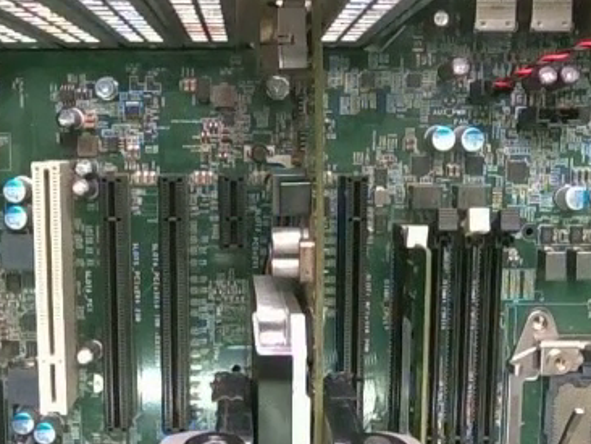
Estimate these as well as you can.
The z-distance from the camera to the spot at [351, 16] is 162 mm.
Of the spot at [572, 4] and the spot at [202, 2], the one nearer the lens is the spot at [202, 2].
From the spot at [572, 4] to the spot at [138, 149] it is 150 mm.
